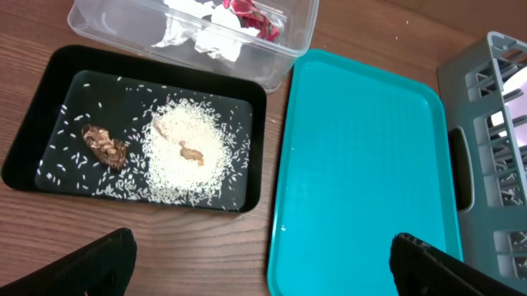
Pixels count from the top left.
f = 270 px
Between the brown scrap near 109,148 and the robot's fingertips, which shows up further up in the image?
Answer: The brown scrap near 109,148 is further up in the image.
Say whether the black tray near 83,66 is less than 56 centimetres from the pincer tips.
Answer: yes
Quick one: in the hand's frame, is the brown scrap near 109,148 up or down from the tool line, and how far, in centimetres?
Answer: Go 6.4 centimetres down.
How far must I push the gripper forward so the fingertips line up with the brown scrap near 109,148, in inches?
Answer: Looks like 8.2 inches.
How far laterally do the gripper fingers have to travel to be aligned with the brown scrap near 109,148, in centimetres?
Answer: Probably 18.1 centimetres to the left.
